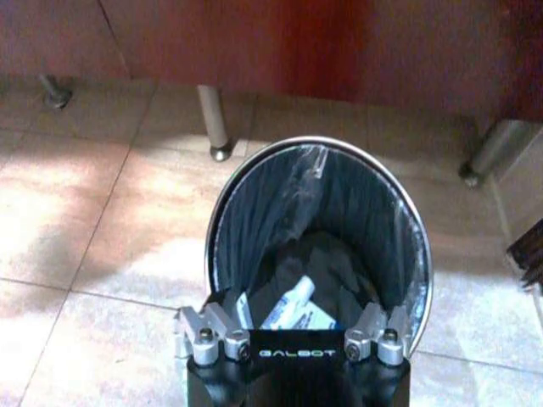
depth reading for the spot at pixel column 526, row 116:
45.7 centimetres
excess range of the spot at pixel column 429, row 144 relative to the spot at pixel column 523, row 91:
26.5 centimetres
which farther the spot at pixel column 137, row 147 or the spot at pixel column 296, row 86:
The spot at pixel column 137, row 147
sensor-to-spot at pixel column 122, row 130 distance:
74.1 centimetres
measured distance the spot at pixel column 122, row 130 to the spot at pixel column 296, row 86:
51.7 centimetres
